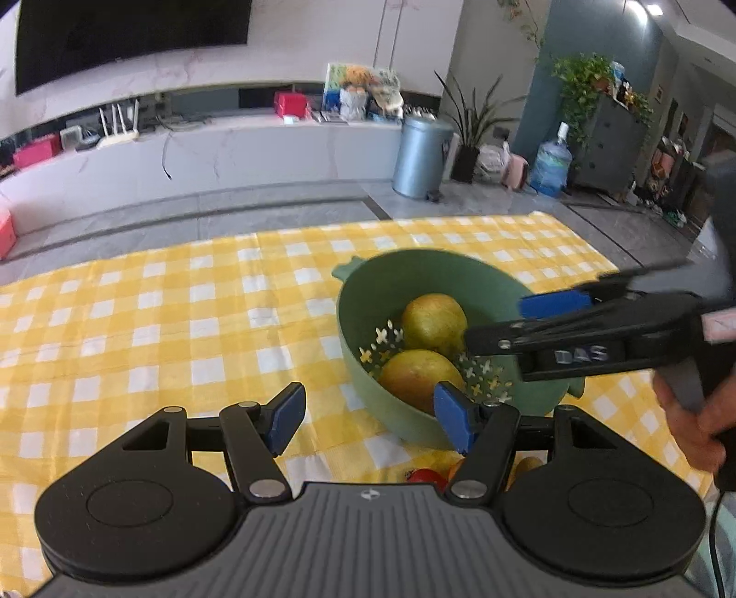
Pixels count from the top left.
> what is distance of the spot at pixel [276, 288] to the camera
376 millimeters
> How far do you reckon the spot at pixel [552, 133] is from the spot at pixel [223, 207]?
2530 millimeters
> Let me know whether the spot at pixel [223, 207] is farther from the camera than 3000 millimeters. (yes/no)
no
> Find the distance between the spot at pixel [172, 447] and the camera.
68 millimeters
